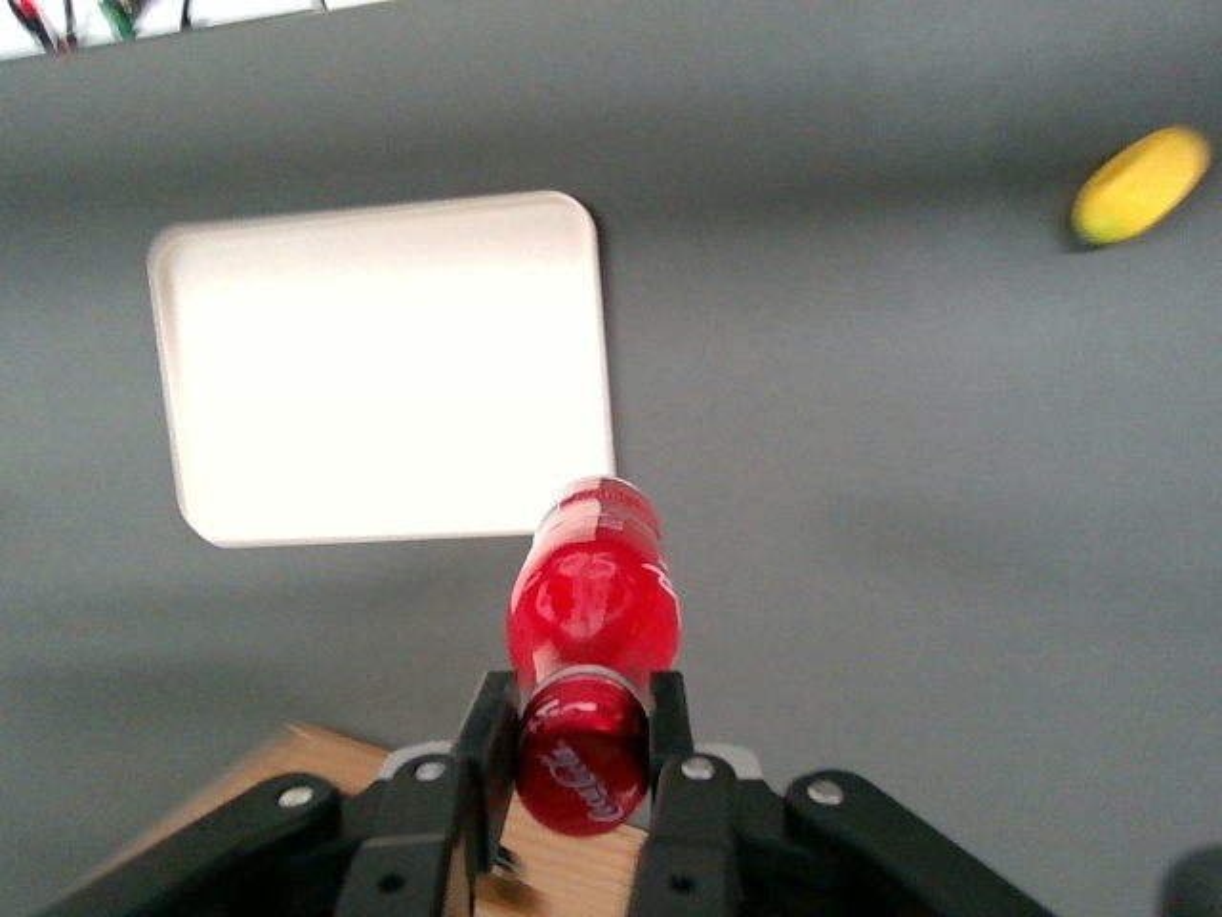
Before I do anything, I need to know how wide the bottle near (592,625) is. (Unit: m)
0.041 m wide.

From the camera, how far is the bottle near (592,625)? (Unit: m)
It's 0.174 m away.

